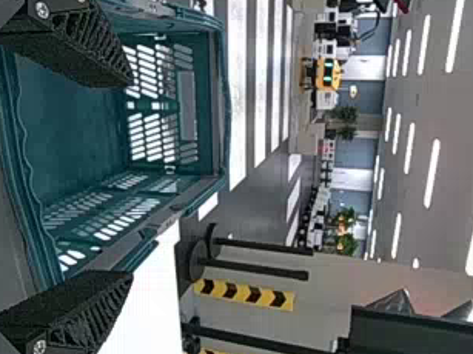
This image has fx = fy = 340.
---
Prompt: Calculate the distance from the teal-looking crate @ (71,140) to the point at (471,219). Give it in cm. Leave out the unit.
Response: 475

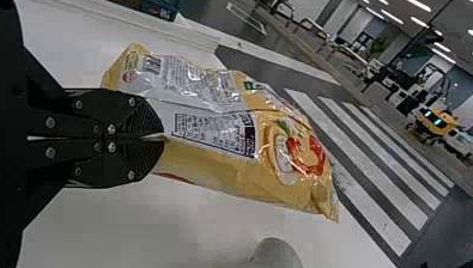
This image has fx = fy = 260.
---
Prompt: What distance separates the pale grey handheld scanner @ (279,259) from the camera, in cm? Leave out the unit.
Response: 23

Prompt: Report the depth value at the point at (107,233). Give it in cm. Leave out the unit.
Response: 25

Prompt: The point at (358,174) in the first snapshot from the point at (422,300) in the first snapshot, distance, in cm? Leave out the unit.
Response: 1064

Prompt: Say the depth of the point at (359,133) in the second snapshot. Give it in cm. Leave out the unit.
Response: 391

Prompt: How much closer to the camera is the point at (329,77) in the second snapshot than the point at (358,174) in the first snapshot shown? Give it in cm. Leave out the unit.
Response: 621

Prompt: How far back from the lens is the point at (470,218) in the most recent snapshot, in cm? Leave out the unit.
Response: 364

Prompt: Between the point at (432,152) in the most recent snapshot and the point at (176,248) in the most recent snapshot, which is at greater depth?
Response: point at (432,152) in the most recent snapshot

